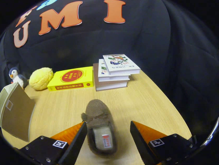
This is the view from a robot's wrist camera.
Query: Depth of the yellow plush located at (x=40, y=78) minus depth of pixel (x=43, y=110)?
Result: 0.072 metres farther.
Query: Give me the depth of the brown slipper located at (x=99, y=127).
Result: Around 0.194 metres.
Query: please estimate depth for the yellow book located at (x=71, y=78)
Result: Depth: 0.446 metres.
Query: How far off is the counter located at (x=148, y=105) from whoever took this picture?
Result: 0.316 metres.
Query: is pixel (x=154, y=138) more distant from the lens than pixel (x=48, y=96)
(Y/N)
Result: N
Query: Find the distance between pixel (x=159, y=90) and the camera.
Result: Looks like 0.395 metres.
Query: Is it the case that pixel (x=67, y=54) is closer to the camera than pixel (x=108, y=70)? (Y/N)
Result: N
